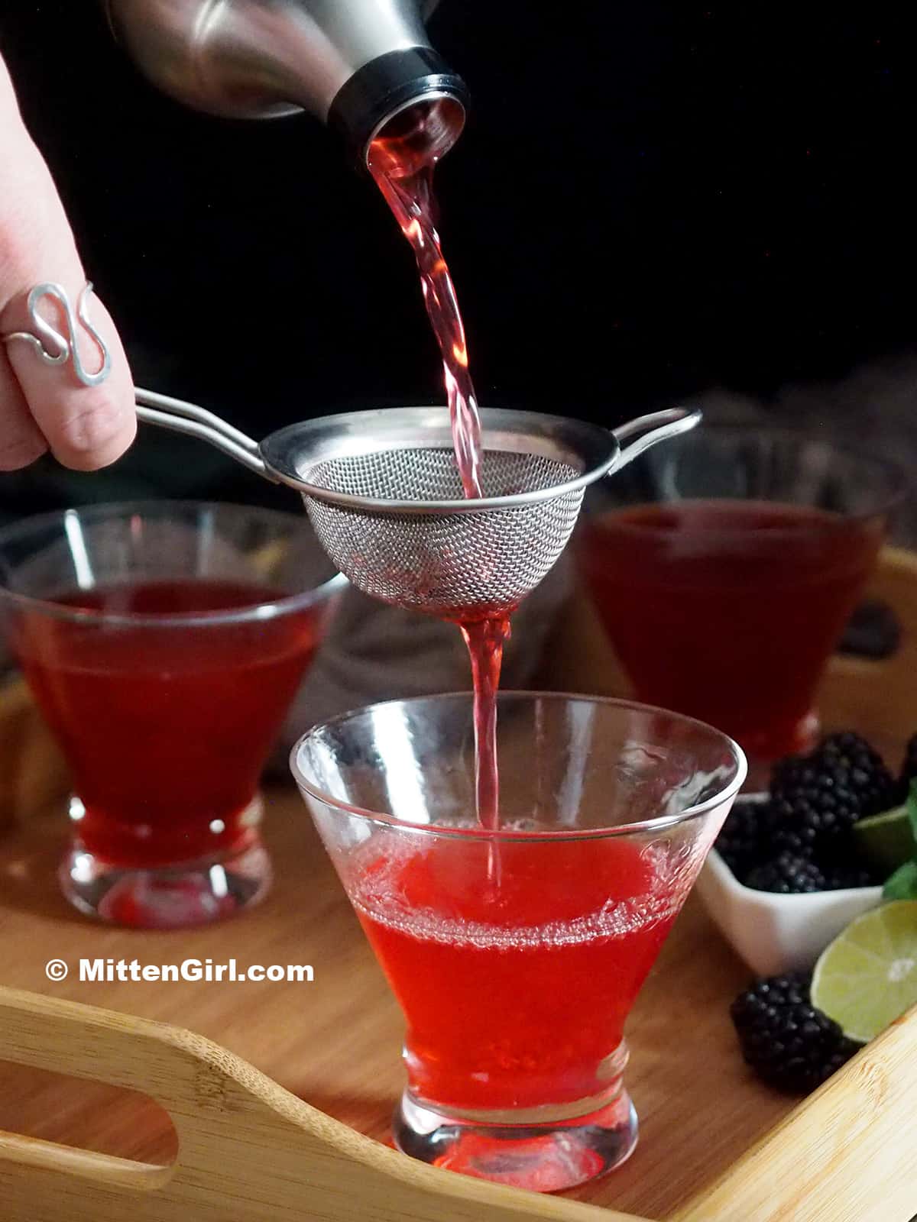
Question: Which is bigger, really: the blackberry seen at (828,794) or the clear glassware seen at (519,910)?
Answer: The clear glassware.

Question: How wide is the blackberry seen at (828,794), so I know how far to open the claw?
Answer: I'd estimate 0.021 metres.

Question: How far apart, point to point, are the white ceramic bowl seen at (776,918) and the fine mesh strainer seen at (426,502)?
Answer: Close to 0.130 metres.

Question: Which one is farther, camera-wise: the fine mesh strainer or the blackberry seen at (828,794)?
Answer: Looks like the blackberry.

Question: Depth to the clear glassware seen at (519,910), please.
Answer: About 0.507 metres from the camera.

